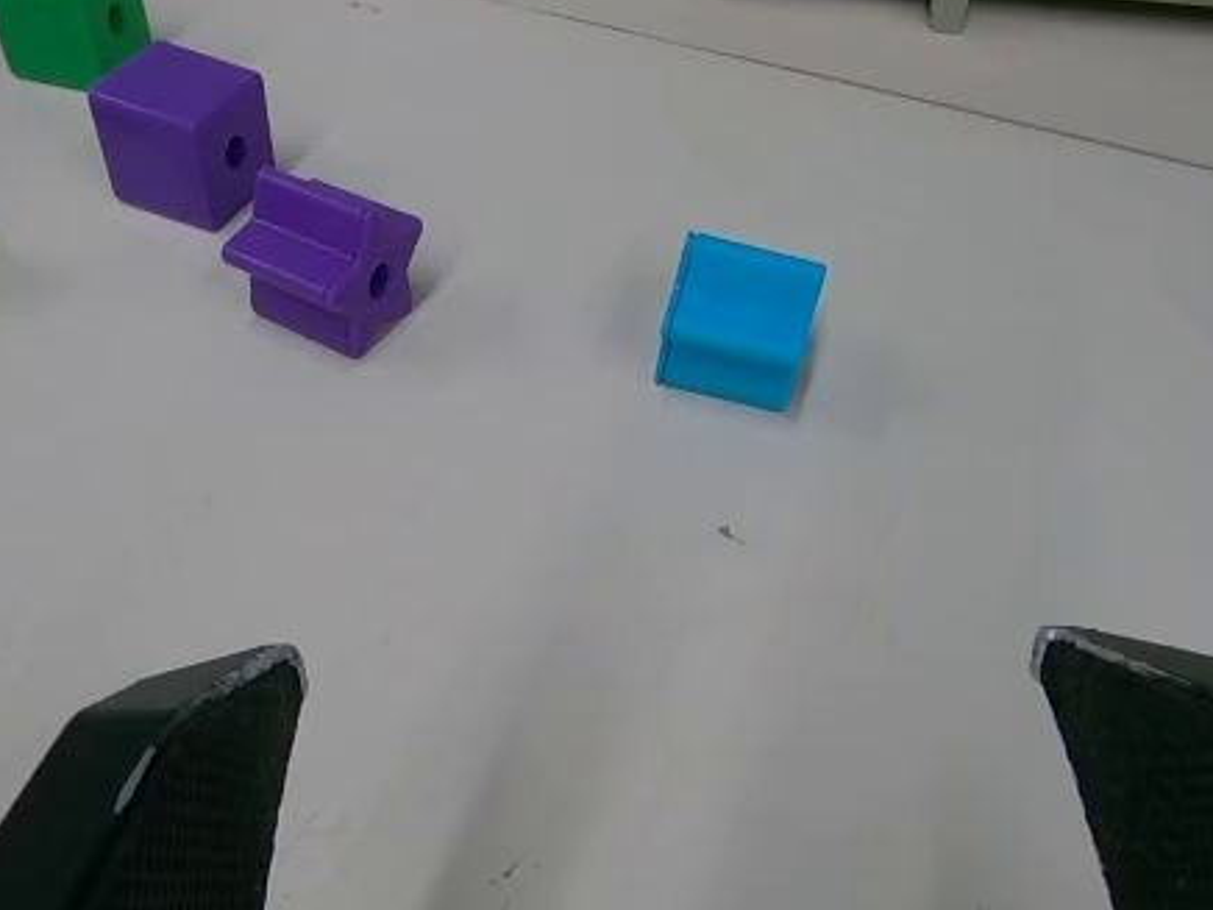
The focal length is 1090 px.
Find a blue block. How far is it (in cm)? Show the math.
Location: (744, 315)
Edges: (720, 400), (759, 249)
Apparent size = sqrt((759 - 720)^2 + (400 - 249)^2) = 156 px
Real size ≈ 3.1 cm
Depth = focal length * real size / apparent size = 1090 * 3.1 / 156 = 21.7 cm
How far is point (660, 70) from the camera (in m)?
0.312
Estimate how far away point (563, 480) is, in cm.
21.4
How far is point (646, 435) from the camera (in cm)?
22.3
